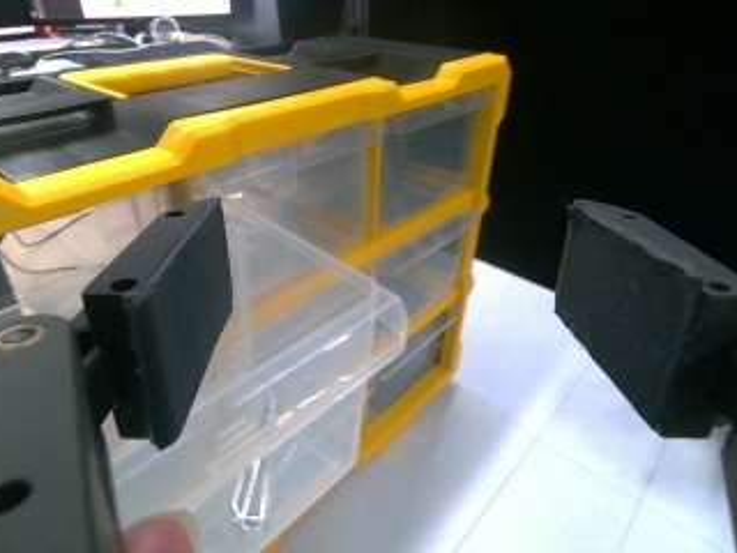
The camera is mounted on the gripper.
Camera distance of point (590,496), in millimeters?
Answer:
roughly 416 mm
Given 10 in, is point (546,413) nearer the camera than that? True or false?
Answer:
false
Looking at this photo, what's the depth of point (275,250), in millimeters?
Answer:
roughly 257 mm
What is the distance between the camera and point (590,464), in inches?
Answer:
roughly 17.5 in
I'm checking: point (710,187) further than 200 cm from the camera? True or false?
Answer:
false
